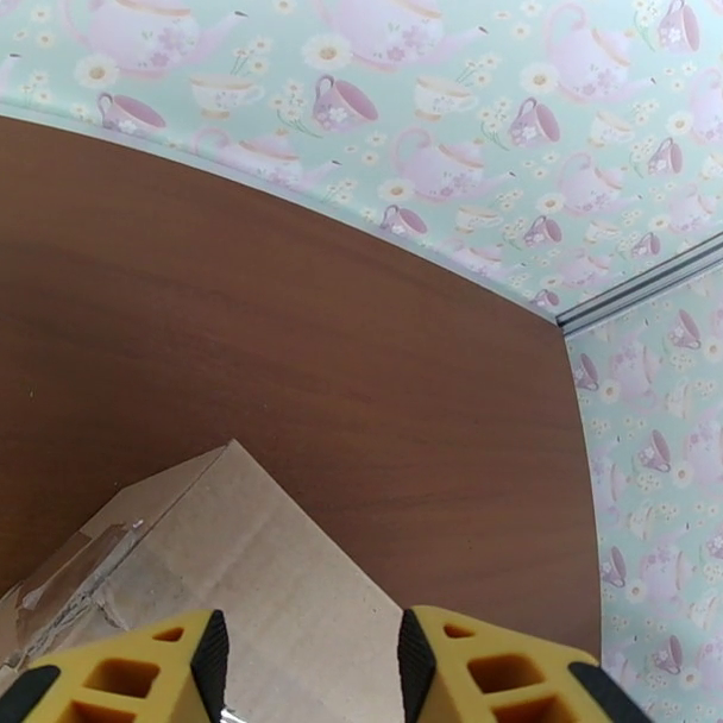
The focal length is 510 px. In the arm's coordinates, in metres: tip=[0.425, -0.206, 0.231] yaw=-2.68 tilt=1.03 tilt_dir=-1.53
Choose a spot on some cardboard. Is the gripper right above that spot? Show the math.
Cardboard: pixel (208, 533)
Going straight down, the gripper lands at: (218, 607)
Error right in the picture ≈ -0.003 m
Error up in the picture ≈ 0.021 m
Picture right, in the arm's axes = (cos(yaw), sin(yaw)) = (cos(-2.68), sin(-2.68)) = (-0.895, -0.445)
Picture up, in the arm's axes = (-sin(yaw), cos(yaw)) = (0.445, -0.895)
Move = error right · picture right + error up · picture up = -0.003 · (-0.895, -0.445) + 0.021 · (0.445, -0.895) = (0.012, -0.017) m
New position = tip + move = (0.425, -0.206) + (0.012, -0.017) = (0.437, -0.223) m
Distance to move = √(0.012² + (-0.017)²) = 0.021 m
Lined up (within 0.02 m)? 0.021 ≥ 0.02, so no
